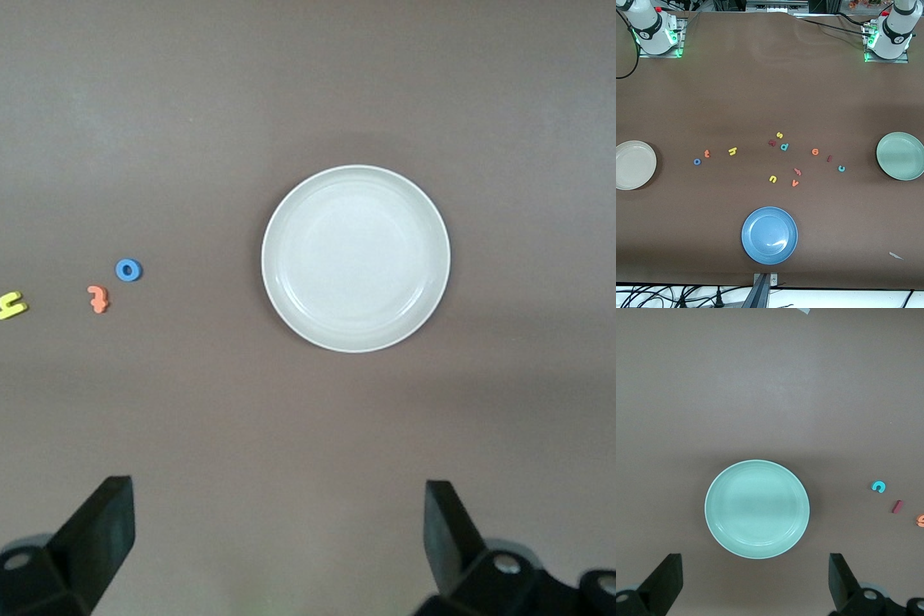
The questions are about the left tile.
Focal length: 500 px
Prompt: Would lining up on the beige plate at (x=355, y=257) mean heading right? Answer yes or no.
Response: Yes.

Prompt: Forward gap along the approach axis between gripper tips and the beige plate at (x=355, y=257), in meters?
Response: The beige plate at (x=355, y=257): 0.39m.

